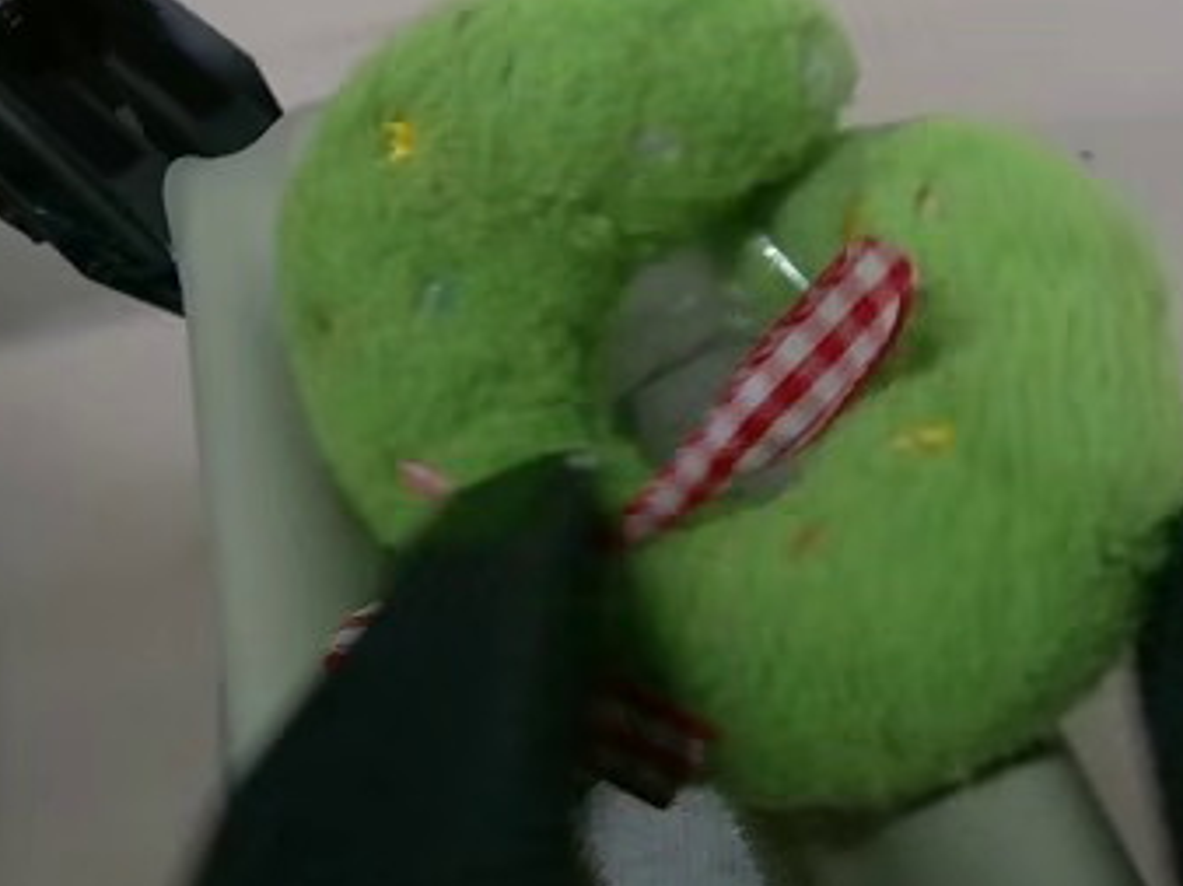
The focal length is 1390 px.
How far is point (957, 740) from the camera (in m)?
0.091
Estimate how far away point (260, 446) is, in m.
0.124
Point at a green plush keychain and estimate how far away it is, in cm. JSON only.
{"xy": [890, 618], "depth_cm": 9.1}
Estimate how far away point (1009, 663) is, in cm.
9.0
